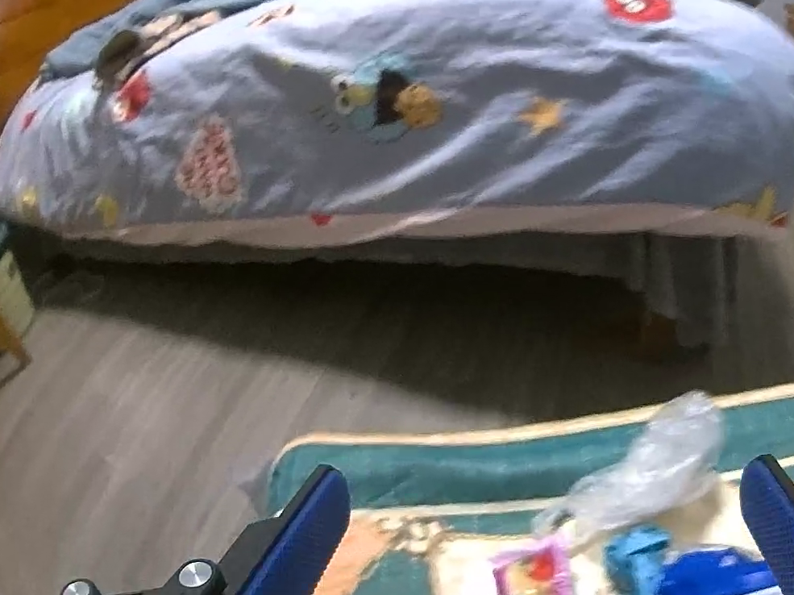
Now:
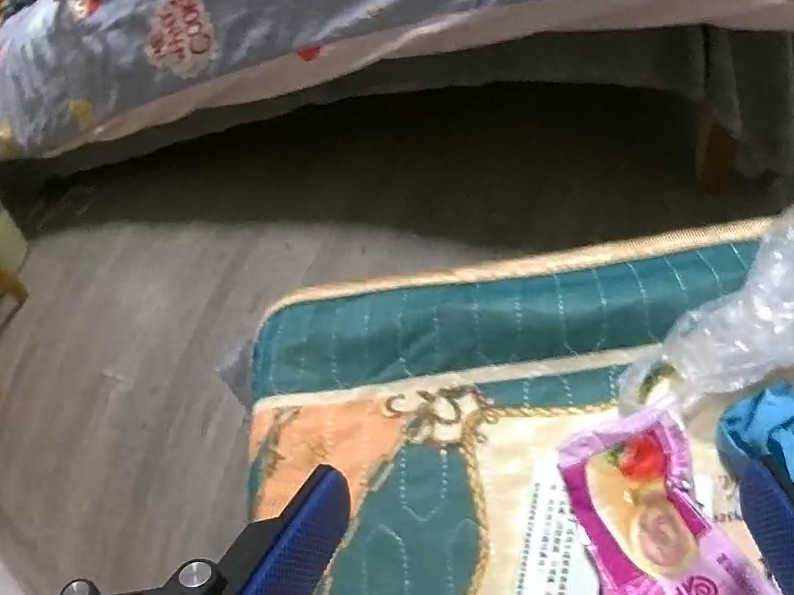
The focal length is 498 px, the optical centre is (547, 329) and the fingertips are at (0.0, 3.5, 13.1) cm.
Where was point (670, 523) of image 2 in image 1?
out of view
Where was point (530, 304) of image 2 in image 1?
[479, 464]
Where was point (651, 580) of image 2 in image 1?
out of view
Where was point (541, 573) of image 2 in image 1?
out of view
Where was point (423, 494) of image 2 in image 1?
[398, 584]
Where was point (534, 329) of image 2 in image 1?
[481, 481]
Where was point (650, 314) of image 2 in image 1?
[562, 476]
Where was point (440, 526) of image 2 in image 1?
out of view
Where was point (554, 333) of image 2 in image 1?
[495, 485]
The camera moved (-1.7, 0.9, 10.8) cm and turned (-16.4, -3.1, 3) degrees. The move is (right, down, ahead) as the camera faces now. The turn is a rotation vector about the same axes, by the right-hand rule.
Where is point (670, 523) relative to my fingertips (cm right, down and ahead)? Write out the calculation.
In image 1: out of view, so can't triangulate
Estimated depth: about 14.9 cm
Right of the camera: about 4.0 cm
Down from the camera: about 6.3 cm
From the fingertips = (right, down, depth) - fingertips = (4.0, 6.3, 14.9) - (0.0, 3.5, 13.1) = (4.0, 2.8, 1.8) cm
Between the fingers? no
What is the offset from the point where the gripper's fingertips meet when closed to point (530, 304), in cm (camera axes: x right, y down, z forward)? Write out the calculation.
In image 1: (479, 464)
Lens distortion: too large to triangulate
Estimated depth: about 23.0 cm
Right of the camera = (x - centre x) * depth / focal length = (530 - 547) * 23.0 / 498 = -0.8 cm
Down from the camera = (y - centre y) * depth / focal length = (304 - 329) * 23.0 / 498 = -1.2 cm
From the fingertips = (right, down, depth) - fingertips = (-0.8, -1.2, 23.0) - (0.0, 3.5, 13.1) = (-0.8, -4.7, 9.9) cm
Between the fingers? no
